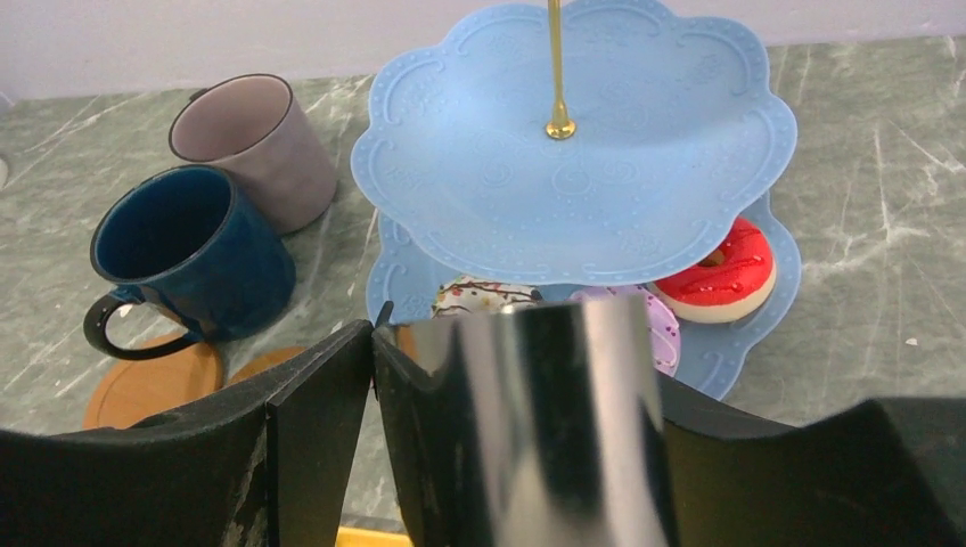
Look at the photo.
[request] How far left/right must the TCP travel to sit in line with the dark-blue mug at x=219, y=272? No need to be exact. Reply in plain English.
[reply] The TCP must translate sideways to align with the dark-blue mug at x=219, y=272, by 15 cm to the left.
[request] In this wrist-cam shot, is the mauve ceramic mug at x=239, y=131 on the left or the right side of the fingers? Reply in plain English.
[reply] With the gripper as reference, the mauve ceramic mug at x=239, y=131 sits to the left.
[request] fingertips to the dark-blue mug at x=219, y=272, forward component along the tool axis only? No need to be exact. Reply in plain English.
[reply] Depth-wise, along the approach, the dark-blue mug at x=219, y=272 lies in front of the fingers by 10 cm.
